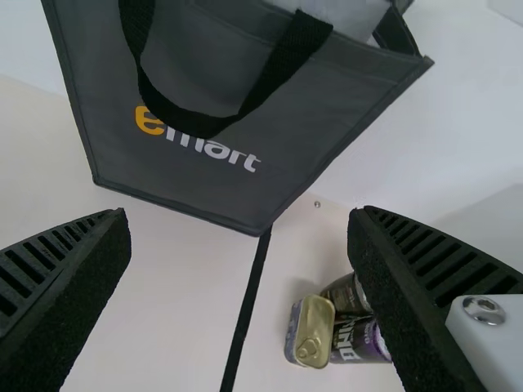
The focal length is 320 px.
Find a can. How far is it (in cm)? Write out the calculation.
Position in the image: (311, 322)
Edge pixels: (304, 366), (315, 295)
Apparent span = √((315 - 304)² + (366 - 295)²) = 72 px
True span ≈ 10.1 cm
Distance = focal length × true span / apparent span = 320 × 10.1 / 72 = 44.9 cm
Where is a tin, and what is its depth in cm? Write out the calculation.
Position in the image: (346, 293)
Edge pixels: (335, 280), (353, 314)
Apparent span = √((353 - 335)² + (314 - 280)²) = 38 px
True span ≈ 5.6 cm
Distance = focal length × true span / apparent span = 320 × 5.6 / 38 = 47.2 cm
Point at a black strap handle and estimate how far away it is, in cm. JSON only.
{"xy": [306, 34], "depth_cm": 20.4}
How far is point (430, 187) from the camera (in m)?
0.552
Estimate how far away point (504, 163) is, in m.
0.472
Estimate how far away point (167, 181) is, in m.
0.468
